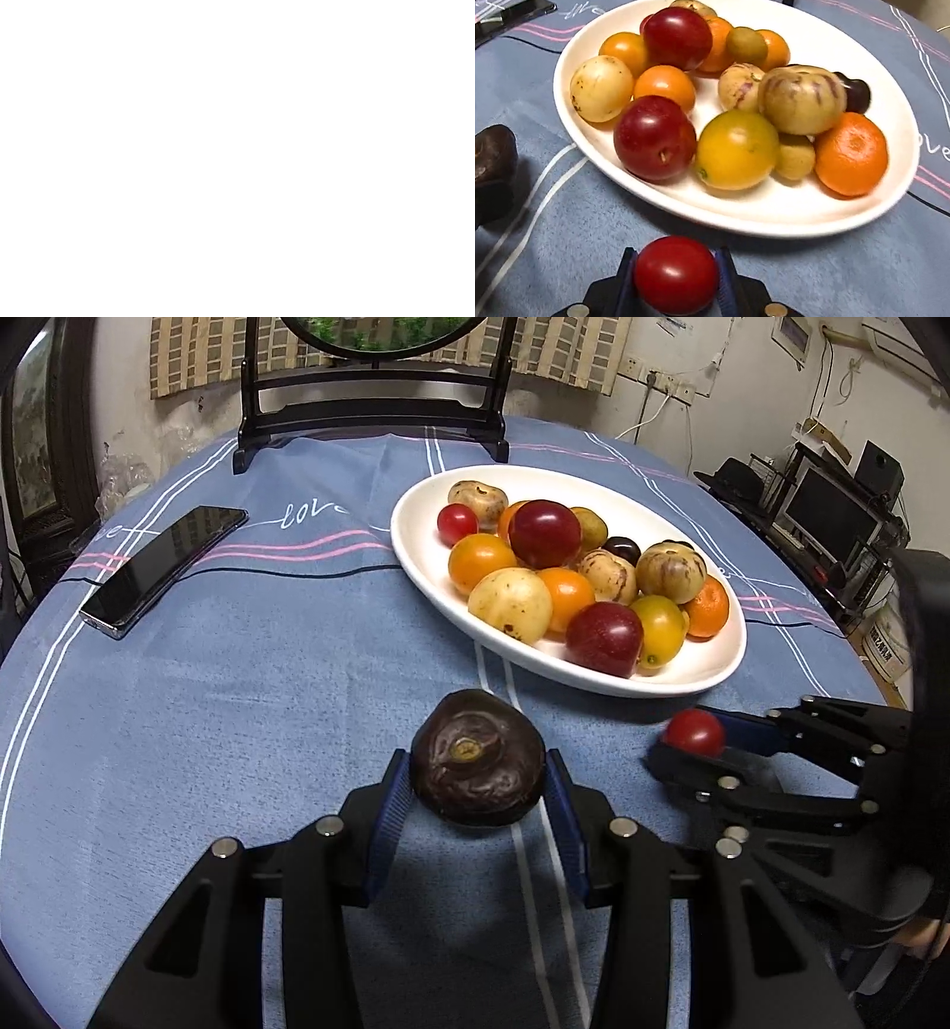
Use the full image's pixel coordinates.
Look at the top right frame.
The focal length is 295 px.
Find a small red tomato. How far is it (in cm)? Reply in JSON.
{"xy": [675, 275], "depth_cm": 10.0}
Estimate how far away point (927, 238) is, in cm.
13.6
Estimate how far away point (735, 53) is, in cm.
17.1
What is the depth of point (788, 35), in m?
0.24
